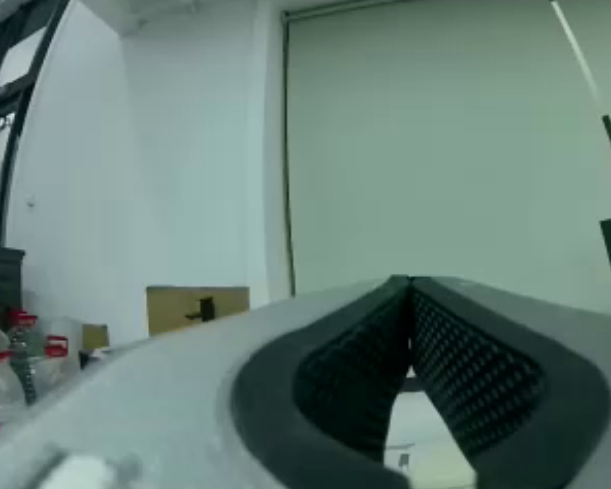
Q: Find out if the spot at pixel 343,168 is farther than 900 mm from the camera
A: Yes.
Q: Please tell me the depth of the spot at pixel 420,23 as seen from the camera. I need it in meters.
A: About 1.37 m.
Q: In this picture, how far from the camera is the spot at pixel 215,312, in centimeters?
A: About 149 cm.
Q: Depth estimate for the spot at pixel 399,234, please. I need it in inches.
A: About 56 in.
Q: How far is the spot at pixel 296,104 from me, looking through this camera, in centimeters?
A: About 162 cm.
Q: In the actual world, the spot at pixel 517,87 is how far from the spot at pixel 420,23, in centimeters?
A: About 69 cm.
